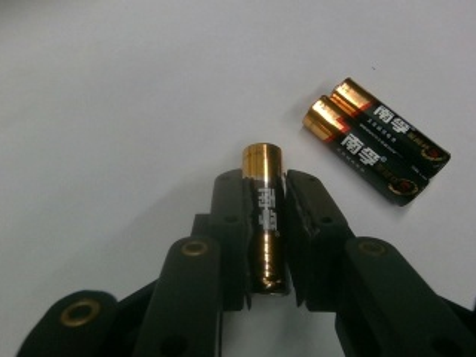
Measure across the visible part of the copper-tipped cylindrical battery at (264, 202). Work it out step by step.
True size: about 4.3 cm
Endpoints: (260, 143), (271, 293)
Apparent size = sqrt((271 - 260)^2 + (293 - 143)^2) = 150 px
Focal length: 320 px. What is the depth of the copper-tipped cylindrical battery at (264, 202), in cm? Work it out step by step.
Distance = focal length * true size / apparent size = 320 * 4.3 / 150 = 9.2 cm
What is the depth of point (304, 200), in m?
0.081
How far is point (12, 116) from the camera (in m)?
0.117
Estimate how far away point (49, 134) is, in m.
0.116
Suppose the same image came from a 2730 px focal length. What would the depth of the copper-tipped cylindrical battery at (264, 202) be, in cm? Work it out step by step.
Distance = focal length * true size / apparent size = 2730 * 4.3 / 150 = 78.3 cm
